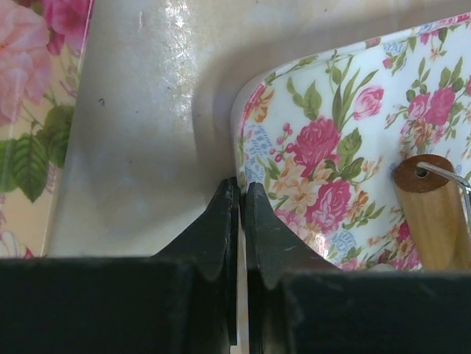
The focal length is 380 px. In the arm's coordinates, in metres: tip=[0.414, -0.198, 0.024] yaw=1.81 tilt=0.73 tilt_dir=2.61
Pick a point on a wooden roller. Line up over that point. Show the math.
Wooden roller: at (427, 192)
Where the gripper would land: (238, 190)
Error right in the image ≈ 0.101 m
Error up in the image ≈ -0.021 m
Image right, in the arm's axes = (cos(yaw), sin(yaw)) = (cos(1.81), sin(1.81)) = (-0.237, 0.972)
Image up, in the arm's axes = (-sin(yaw), cos(yaw)) = (-0.972, -0.237)
Move = error right × image right + error up × image up = 0.101 × (-0.237, 0.972) + (-0.021) × (-0.972, -0.237) = (-0.004, 0.103) m
Target = tip + move = (0.414, -0.198) + (-0.004, 0.103) = (0.410, -0.095) m
Distance to move = √((-0.004)² + 0.103²) = 0.103 m
Lined up before the move (within 0.02 m)? 0.103 ≥ 0.02, so no
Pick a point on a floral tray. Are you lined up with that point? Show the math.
Floral tray: at (417, 91)
Where the gripper would land: (238, 190)
Error right in the image ≈ 0.108 m
Error up in the image ≈ 0.027 m
Image right, in the arm's axes = (cos(yaw), sin(yaw)) = (cos(1.81), sin(1.81)) = (-0.237, 0.972)
Image up, in the arm's axes = (-sin(yaw), cos(yaw)) = (-0.972, -0.237)
Move = error right × image right + error up × image up = 0.108 × (-0.237, 0.972) + 0.027 × (-0.972, -0.237) = (-0.052, 0.099) m
Target = tip + move = (0.414, -0.198) + (-0.052, 0.099) = (0.362, -0.099) m
Distance to move = √((-0.052)² + 0.099²) = 0.112 m
Lined up (within 0.02 m)? 0.112 ≥ 0.02, so no
